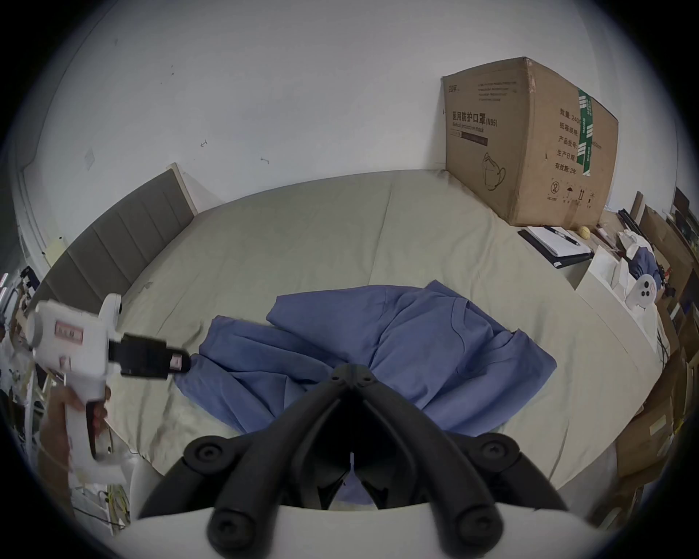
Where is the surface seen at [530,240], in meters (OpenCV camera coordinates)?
(0.482, -0.106, 0.408)

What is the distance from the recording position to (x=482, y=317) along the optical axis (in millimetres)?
259

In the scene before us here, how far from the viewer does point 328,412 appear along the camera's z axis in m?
0.069

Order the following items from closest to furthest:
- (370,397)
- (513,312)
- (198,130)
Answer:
(370,397) < (513,312) < (198,130)

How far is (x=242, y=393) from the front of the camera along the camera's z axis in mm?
227

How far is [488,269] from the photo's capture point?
1.177 feet

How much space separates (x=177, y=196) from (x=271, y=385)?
50.18 inches

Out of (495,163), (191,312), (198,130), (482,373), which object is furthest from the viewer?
(198,130)

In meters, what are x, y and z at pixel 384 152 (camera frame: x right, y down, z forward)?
(0.173, -0.625, 0.883)

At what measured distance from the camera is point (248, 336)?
0.998 ft

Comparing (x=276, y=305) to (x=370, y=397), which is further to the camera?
(x=276, y=305)

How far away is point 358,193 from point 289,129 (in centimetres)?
52.5

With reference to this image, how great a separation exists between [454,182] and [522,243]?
1.486ft

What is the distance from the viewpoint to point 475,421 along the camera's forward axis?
167mm

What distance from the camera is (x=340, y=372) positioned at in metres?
0.097

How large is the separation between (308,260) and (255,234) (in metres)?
0.275

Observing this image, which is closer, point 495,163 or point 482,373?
point 482,373

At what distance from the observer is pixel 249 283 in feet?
1.412

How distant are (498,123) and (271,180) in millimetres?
1047

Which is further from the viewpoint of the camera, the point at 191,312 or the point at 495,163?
the point at 495,163

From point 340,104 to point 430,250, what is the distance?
823mm

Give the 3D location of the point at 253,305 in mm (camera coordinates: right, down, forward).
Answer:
(-190, 50, 380)

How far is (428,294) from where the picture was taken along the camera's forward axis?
0.318 metres
